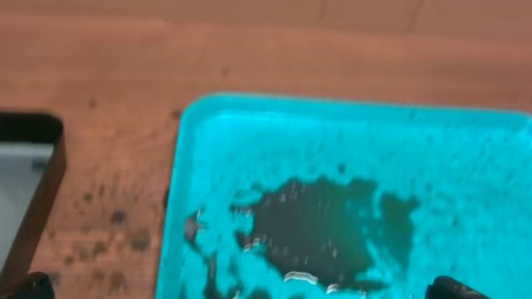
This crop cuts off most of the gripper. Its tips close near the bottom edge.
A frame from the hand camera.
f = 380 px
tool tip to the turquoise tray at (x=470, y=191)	32.8 cm
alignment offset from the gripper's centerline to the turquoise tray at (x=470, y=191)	right 21.0 cm / down 10.7 cm
